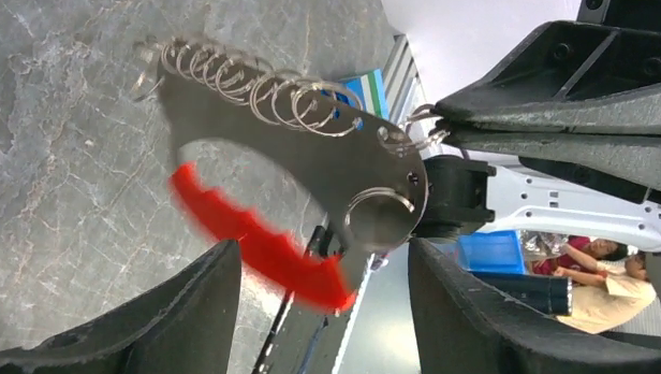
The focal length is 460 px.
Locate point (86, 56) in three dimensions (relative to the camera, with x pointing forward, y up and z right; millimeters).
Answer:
(262, 74, -139)

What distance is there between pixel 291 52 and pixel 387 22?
0.268m

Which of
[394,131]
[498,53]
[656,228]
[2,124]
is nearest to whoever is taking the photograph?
[394,131]

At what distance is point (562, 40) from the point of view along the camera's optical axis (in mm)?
169

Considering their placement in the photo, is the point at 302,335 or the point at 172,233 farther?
the point at 302,335

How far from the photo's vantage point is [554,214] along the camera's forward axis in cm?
45.6

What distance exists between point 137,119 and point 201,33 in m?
0.090

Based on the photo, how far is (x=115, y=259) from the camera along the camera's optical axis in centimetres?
27.6

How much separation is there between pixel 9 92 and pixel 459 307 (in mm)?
240

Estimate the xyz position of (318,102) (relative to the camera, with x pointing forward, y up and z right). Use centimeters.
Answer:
(14.3, 2.6, -0.4)

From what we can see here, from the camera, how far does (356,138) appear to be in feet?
0.462

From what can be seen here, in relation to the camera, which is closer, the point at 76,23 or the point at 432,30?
the point at 76,23

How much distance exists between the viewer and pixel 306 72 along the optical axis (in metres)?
0.467

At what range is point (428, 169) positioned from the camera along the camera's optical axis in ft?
1.555

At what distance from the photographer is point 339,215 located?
0.144m

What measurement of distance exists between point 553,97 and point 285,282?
113mm

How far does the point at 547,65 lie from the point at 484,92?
0.045m

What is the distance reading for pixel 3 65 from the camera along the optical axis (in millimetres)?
225

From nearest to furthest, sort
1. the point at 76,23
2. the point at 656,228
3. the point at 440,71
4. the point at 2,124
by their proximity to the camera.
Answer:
1. the point at 2,124
2. the point at 76,23
3. the point at 656,228
4. the point at 440,71

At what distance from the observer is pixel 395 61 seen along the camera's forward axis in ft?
2.240

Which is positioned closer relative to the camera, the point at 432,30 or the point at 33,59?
the point at 33,59

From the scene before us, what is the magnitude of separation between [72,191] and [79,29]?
9.2cm

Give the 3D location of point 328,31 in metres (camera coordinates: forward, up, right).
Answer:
(0.511, 0.171, -0.002)
